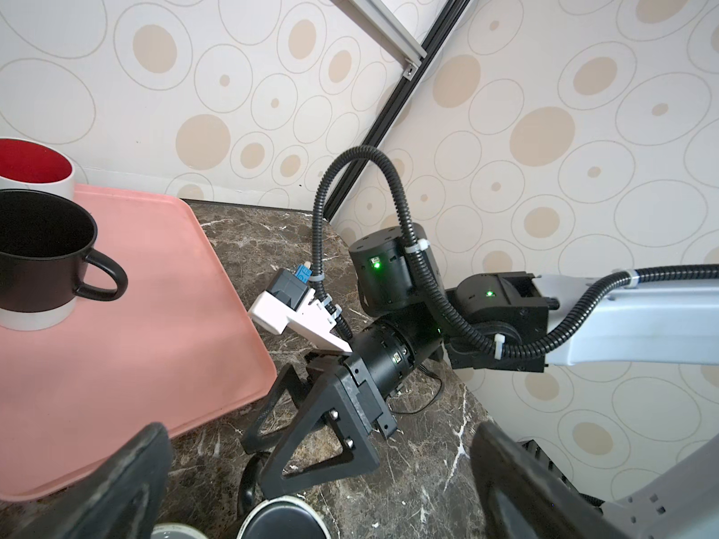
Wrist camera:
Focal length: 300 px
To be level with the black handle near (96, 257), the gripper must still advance 19.9 centimetres.
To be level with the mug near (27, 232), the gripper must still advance 22.0 centimetres.
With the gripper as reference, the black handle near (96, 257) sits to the left.
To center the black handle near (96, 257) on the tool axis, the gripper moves 20.6 centimetres to the left and 3.0 centimetres down.
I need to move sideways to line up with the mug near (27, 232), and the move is 28.2 centimetres to the left.
